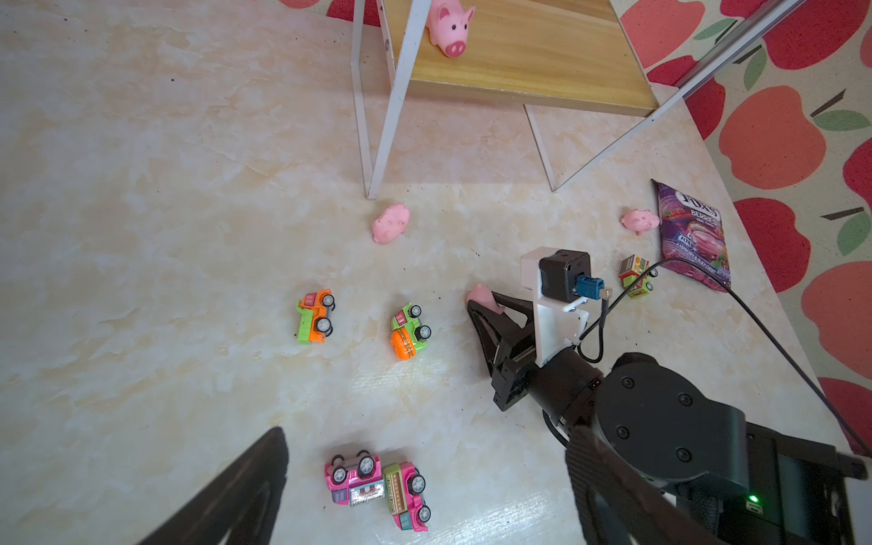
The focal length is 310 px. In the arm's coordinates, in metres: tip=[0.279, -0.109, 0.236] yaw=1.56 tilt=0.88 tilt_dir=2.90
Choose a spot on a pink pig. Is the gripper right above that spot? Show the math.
Pink pig: at (449, 19)
Going straight down, the gripper lands at: (364, 412)
Error right in the picture ≈ 0.029 m
Error up in the picture ≈ 0.261 m
Picture right, in the arm's axes = (cos(yaw), sin(yaw)) = (cos(1.56), sin(1.56)) = (0.011, 1.000)
Picture up, in the arm's axes = (-sin(yaw), cos(yaw)) = (-1.000, 0.011)
Move = error right × picture right + error up × picture up = 0.029 × (0.011, 1.000) + 0.261 × (-1.000, 0.011) = (-0.261, 0.032) m
New position = tip + move = (0.279, -0.109) + (-0.261, 0.032) = (0.018, -0.077) m
Length of the move = √((-0.261)² + 0.032²) = 0.263 m
Lined up (within 0.02 m)? 0.263 ≥ 0.02, so no
